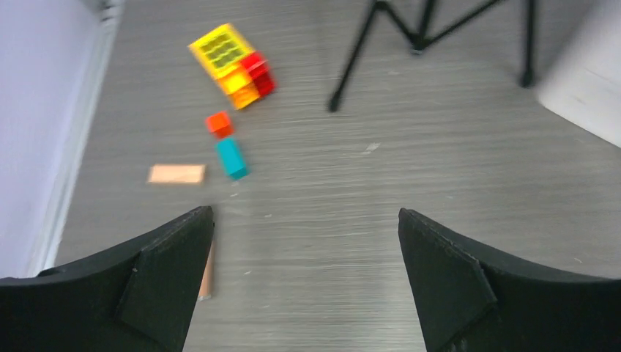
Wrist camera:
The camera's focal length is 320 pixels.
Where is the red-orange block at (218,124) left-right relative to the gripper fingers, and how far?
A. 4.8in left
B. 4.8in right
A
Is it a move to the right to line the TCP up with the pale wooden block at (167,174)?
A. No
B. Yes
A
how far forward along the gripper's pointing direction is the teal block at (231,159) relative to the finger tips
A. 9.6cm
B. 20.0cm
B
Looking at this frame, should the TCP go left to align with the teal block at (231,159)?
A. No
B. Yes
B
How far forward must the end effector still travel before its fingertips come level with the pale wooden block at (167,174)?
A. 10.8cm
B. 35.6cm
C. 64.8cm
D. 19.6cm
D
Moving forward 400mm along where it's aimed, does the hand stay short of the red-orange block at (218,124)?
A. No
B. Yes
A
